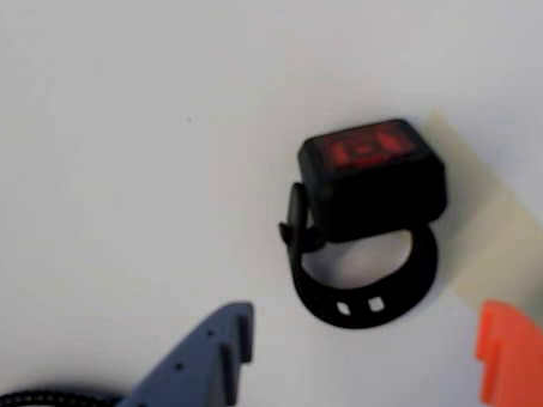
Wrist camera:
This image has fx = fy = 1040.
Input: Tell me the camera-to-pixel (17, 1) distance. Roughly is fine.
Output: 0.25 m
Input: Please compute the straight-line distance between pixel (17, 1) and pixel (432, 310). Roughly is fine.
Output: 0.14 m
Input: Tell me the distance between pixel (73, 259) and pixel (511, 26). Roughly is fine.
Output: 0.13 m
